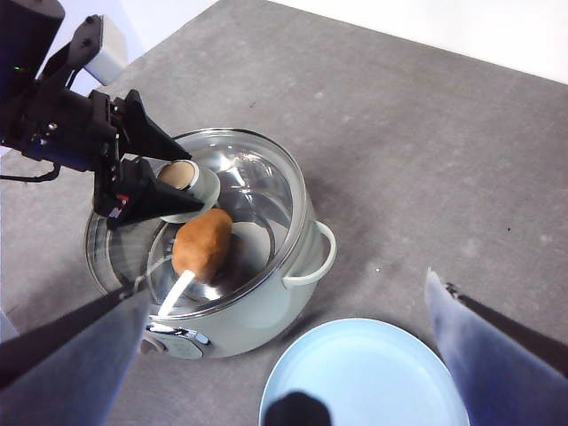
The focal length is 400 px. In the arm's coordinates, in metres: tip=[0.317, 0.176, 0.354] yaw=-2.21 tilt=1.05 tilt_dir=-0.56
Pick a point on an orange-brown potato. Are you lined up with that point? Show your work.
Orange-brown potato: pixel (201, 244)
Going straight down, the gripper lands: below the image
Gap right in the image ≈ -0.125 m
Gap up in the image ≈ 0.179 m
Image right, in the arm's axes = (cos(yaw), sin(yaw)) = (cos(-2.21), sin(-2.21)) = (-0.597, -0.803)
Image up, in the arm's axes = (-sin(yaw), cos(yaw)) = (0.803, -0.597)
Move = gap right · image right + gap up · image up = -0.125 · (-0.597, -0.803) + 0.179 · (0.803, -0.597) = (0.218, -0.006) m
Target = tip + move = (0.317, 0.176) + (0.218, -0.006) = (0.535, 0.170) m
Distance to move = √(0.218² + (-0.006)²) = 0.218 m
Lined up (within 0.02 m)? 0.218 ≥ 0.02, so no
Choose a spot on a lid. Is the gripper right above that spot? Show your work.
Lid: pixel (267, 190)
Going straight down, the gripper lands: below the image
Gap right in the image ≈ -0.059 m
Gap up in the image ≈ 0.262 m
Image right, in the arm's axes = (cos(yaw), sin(yaw)) = (cos(-2.21), sin(-2.21)) = (-0.597, -0.803)
Image up, in the arm's axes = (-sin(yaw), cos(yaw)) = (0.803, -0.597)
Move = gap right · image right + gap up · image up = -0.059 · (-0.597, -0.803) + 0.262 · (0.803, -0.597) = (0.246, -0.109) m
Target = tip + move = (0.317, 0.176) + (0.246, -0.109) = (0.563, 0.067) m
Distance to move = √(0.246² + (-0.109)²) = 0.269 m
Lined up (within 0.02 m)? 0.269 ≥ 0.02, so no
